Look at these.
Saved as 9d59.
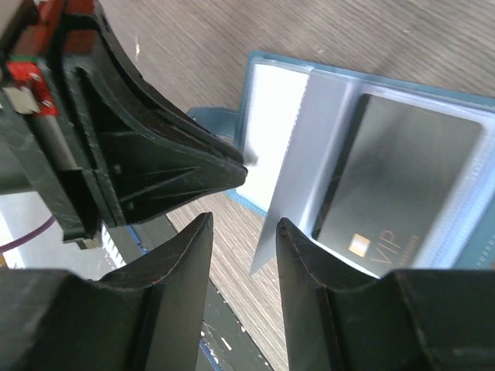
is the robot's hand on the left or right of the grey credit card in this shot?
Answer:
left
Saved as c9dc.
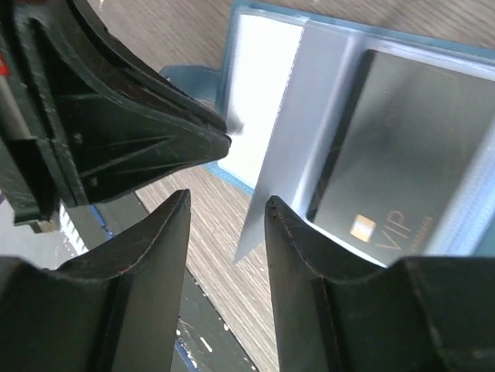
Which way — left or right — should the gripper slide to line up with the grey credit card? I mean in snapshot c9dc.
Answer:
right
